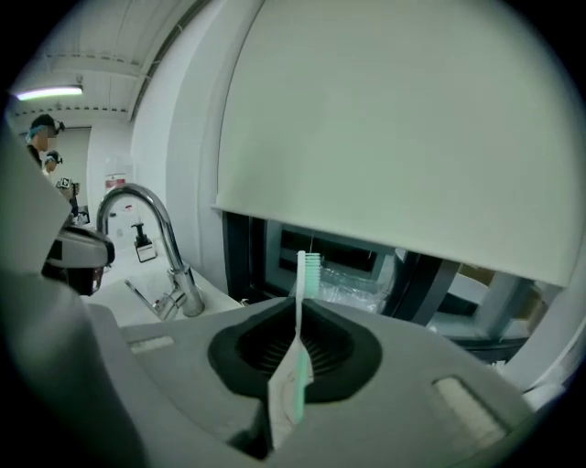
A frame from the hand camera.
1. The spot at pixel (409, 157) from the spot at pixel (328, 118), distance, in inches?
7.7 inches.
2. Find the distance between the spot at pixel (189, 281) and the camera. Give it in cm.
21.6 centimeters.
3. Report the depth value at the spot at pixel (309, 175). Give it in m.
0.311 meters.
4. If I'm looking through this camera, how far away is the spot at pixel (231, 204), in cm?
45.4 centimeters.
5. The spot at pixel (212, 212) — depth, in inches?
20.2 inches.
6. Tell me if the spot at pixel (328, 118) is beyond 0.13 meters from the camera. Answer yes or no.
Yes.
